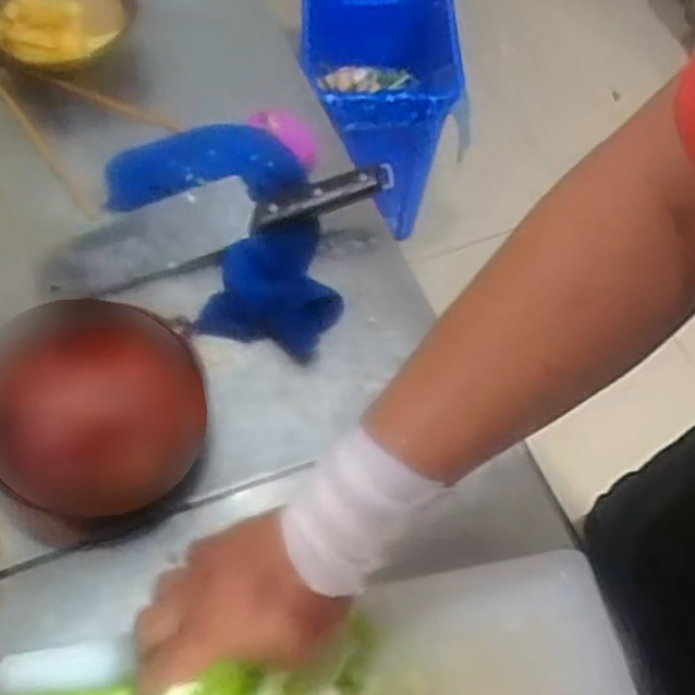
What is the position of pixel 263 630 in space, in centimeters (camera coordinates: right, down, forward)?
(-4.5, 14.7, 44.2)

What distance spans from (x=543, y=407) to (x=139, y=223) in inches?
16.97

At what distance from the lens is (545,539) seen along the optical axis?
0.627 metres

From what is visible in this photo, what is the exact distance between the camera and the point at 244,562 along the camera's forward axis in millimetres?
452

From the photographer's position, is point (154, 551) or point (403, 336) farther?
point (403, 336)

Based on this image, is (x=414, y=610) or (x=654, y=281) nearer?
(x=654, y=281)

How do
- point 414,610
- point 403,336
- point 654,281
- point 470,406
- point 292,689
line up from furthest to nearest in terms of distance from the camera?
point 403,336
point 414,610
point 292,689
point 470,406
point 654,281

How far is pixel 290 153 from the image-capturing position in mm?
752

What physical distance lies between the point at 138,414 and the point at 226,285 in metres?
0.130

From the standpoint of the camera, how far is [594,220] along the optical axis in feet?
1.237

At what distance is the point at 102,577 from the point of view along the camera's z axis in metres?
0.578

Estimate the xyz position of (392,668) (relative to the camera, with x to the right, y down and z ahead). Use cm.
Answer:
(2.7, 20.4, 54.9)

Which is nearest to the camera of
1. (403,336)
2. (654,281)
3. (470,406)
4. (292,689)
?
(654,281)

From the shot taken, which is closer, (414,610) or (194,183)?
(414,610)

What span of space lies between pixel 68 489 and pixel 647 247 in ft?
1.435

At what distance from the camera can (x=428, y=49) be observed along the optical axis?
1506 mm

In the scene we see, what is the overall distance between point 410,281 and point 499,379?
309 millimetres

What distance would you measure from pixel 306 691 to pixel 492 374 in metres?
0.219

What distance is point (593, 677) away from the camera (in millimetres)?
555

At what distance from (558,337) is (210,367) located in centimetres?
34.8

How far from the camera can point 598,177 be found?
1.239 feet

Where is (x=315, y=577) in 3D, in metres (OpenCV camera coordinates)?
(-0.018, 0.119, 0.440)

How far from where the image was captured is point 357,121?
4.174ft
